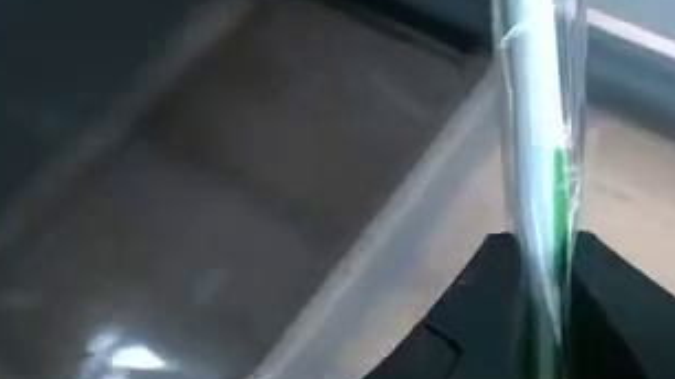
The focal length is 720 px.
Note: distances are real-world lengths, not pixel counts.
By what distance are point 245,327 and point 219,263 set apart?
0.026 metres

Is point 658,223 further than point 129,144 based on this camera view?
No

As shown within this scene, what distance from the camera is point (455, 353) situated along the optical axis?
0.222ft

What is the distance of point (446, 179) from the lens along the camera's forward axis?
25.2cm

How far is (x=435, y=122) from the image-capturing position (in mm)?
265

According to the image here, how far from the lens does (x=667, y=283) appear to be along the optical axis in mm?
216

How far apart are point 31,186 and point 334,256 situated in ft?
0.398

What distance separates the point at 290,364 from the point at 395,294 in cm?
3.9

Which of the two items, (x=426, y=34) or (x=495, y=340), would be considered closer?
(x=495, y=340)

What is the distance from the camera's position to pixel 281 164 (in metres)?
0.271

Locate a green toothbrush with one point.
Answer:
(526, 5)

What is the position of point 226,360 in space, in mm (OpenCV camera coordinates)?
(-33, 53, 238)

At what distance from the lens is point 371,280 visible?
24.0 centimetres

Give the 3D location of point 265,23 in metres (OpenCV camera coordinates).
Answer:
(-0.029, -0.070, 0.306)

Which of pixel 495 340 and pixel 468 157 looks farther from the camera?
pixel 468 157

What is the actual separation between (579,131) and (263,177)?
0.116m

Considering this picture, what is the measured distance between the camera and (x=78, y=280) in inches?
10.43

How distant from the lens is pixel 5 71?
26.2cm
